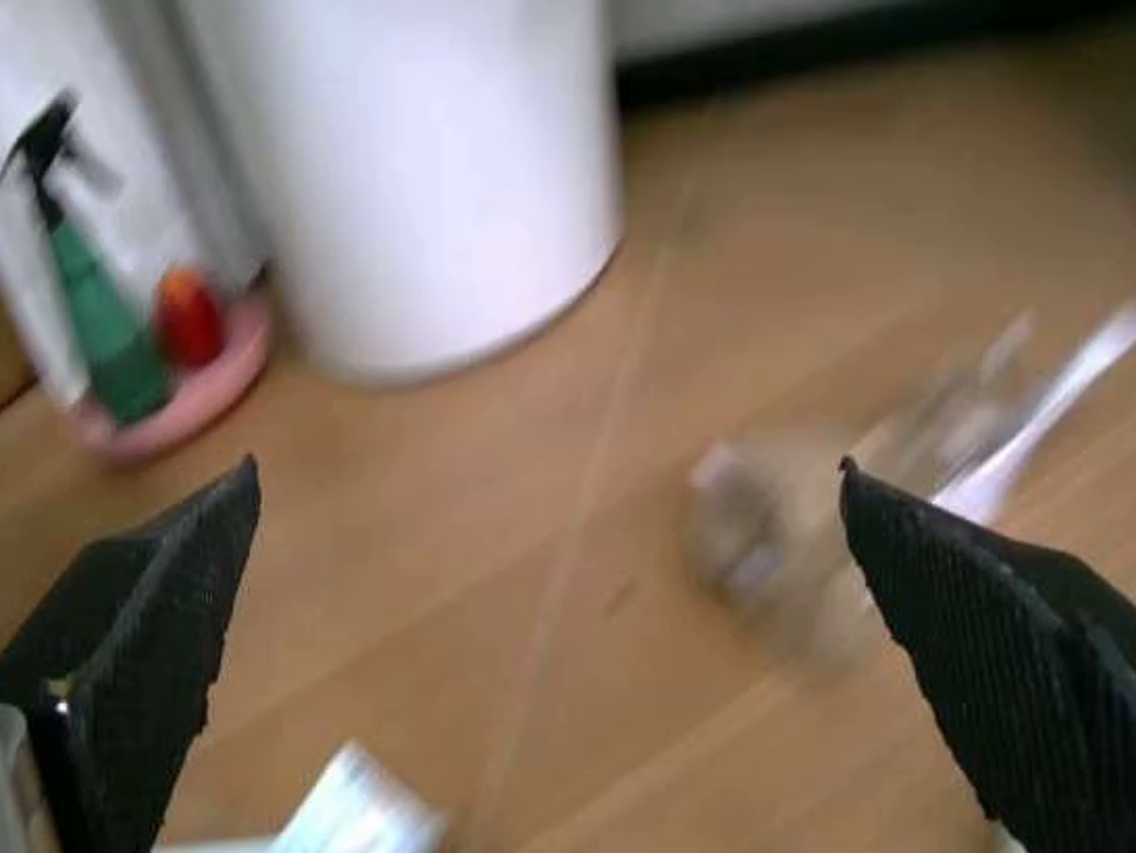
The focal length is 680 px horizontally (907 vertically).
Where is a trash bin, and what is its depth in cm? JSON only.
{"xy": [421, 121], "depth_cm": 49.8}
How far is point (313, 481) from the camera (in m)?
0.54
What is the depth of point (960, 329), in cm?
43.7
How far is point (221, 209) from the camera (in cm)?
82.7
